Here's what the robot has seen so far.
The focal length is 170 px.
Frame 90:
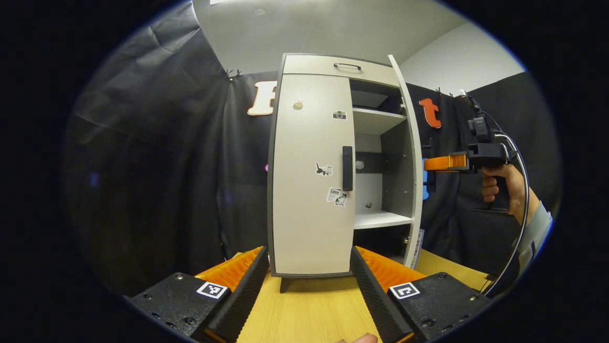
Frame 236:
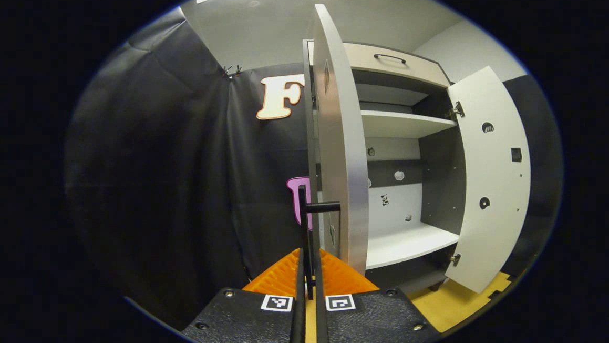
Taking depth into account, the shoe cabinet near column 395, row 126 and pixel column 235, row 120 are 0.678 m apart.
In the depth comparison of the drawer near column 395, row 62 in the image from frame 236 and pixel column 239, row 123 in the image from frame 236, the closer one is the drawer near column 395, row 62 in the image from frame 236.
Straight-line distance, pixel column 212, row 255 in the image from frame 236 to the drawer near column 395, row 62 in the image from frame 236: 1.041 m.
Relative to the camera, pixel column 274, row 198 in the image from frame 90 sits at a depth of 0.480 m.
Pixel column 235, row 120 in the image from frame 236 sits 0.720 m from the camera.
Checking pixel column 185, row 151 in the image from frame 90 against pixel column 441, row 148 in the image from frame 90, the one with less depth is pixel column 185, row 151 in the image from frame 90.
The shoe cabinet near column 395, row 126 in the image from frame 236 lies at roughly 0.441 m from the camera.
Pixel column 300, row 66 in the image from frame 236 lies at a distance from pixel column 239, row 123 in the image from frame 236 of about 0.450 m.
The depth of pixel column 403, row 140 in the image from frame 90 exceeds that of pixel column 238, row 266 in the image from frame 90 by 0.482 m.
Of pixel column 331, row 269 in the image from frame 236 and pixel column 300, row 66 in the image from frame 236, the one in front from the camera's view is pixel column 331, row 269 in the image from frame 236.
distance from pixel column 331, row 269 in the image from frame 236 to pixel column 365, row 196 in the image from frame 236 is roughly 0.067 m
